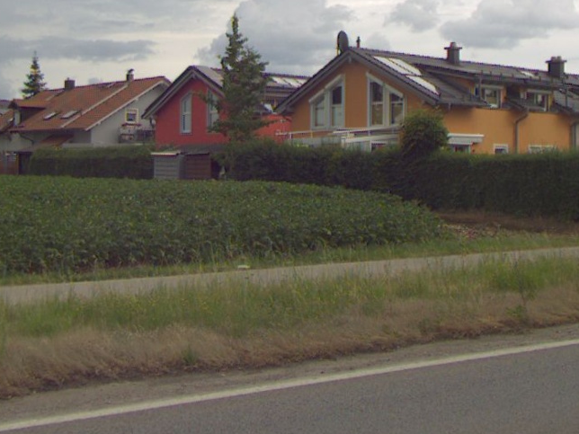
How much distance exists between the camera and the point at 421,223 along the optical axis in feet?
60.6

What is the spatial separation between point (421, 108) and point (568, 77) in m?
20.3

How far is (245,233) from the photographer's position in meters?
16.0

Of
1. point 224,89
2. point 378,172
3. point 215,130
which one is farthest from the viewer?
point 215,130

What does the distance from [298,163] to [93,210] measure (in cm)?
1839

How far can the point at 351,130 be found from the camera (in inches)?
1438

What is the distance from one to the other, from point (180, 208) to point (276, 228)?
2.18 m

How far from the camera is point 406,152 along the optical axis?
1204 inches

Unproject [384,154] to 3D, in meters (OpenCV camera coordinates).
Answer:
(3.24, -2.14, 31.29)

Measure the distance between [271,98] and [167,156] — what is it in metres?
8.43

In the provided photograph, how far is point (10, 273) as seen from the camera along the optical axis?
12379 millimetres

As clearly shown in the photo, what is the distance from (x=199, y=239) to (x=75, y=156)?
34.0 meters

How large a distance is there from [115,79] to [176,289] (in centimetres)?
5616

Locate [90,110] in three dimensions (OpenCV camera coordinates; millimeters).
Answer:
(-13355, -6888, 57974)

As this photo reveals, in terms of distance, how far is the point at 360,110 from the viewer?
3967 centimetres

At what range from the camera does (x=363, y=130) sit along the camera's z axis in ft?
122

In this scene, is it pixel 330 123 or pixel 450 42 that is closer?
pixel 330 123

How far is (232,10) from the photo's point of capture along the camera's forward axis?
127ft

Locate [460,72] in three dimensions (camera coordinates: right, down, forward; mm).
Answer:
(7374, -6122, 39283)

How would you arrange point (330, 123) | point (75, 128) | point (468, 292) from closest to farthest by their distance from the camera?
point (468, 292) → point (330, 123) → point (75, 128)

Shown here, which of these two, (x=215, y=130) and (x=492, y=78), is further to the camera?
(x=215, y=130)

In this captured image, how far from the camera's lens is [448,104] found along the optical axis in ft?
125

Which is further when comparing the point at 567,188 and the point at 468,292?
the point at 567,188
